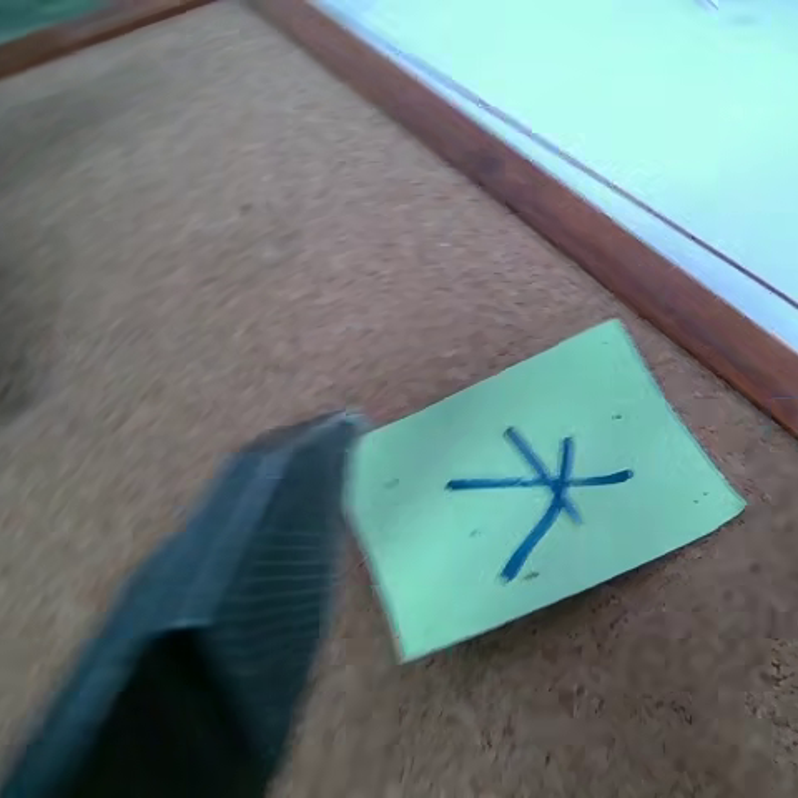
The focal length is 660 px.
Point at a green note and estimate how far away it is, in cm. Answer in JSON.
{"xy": [556, 474], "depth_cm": 13.4}
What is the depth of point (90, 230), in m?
0.189
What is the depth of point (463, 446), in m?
0.140
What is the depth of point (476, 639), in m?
0.119
